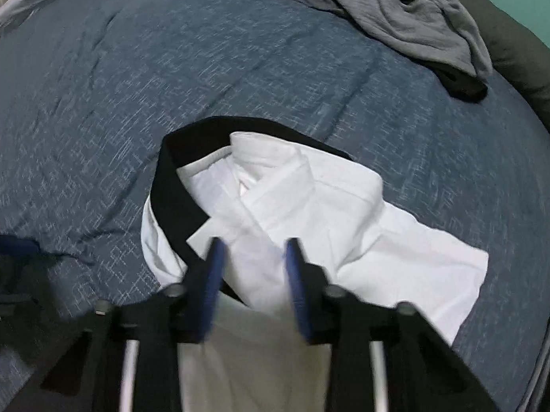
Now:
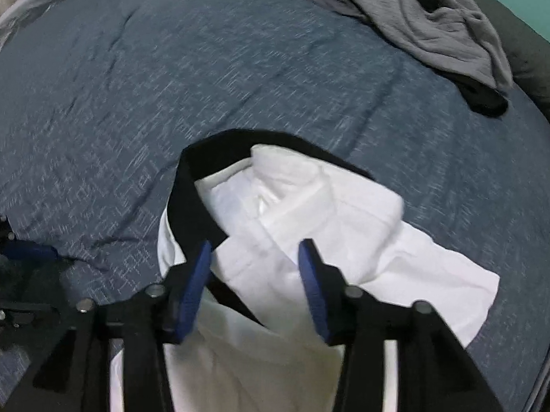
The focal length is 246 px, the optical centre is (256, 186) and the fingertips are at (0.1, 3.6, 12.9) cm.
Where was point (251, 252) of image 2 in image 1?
[232, 231]
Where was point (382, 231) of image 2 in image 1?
[364, 209]
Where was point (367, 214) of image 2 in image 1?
[346, 193]
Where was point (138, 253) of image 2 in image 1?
[124, 245]
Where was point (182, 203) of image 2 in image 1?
[165, 190]
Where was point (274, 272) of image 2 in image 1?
[255, 249]
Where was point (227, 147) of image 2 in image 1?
[206, 134]
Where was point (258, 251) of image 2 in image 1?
[239, 229]
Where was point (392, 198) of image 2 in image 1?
[371, 176]
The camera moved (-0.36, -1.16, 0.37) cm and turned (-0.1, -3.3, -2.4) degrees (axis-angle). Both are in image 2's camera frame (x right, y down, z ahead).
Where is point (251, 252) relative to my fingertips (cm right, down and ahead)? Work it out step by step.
Same point in image 1: (232, 231)
Lens distortion: too large to triangulate
Estimated depth ≈ 13.1 cm
Right of the camera = (x − centre x) × depth ÷ focal length = (251 − 256) × 13.1 ÷ 246 = -0.3 cm
Down from the camera = (y − centre y) × depth ÷ focal length = (252 − 186) × 13.1 ÷ 246 = 3.5 cm
From the fingertips = (right, down, depth) − fingertips = (-0.3, 3.5, 13.1) − (0.1, 3.6, 12.9) = (-0.4, -0.1, 0.2) cm
Between the fingers? yes
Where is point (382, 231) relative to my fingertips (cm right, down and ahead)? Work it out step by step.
Same point in image 1: (364, 209)
Lens distortion: too large to triangulate
Estimated depth ≈ 14.1 cm
Right of the camera ≈ 8.1 cm
Down from the camera ≈ 2.9 cm
From the fingertips = (right, down, depth) − fingertips = (8.1, 2.9, 14.1) − (0.1, 3.6, 12.9) = (8.0, -0.7, 1.2) cm
Between the fingers? no
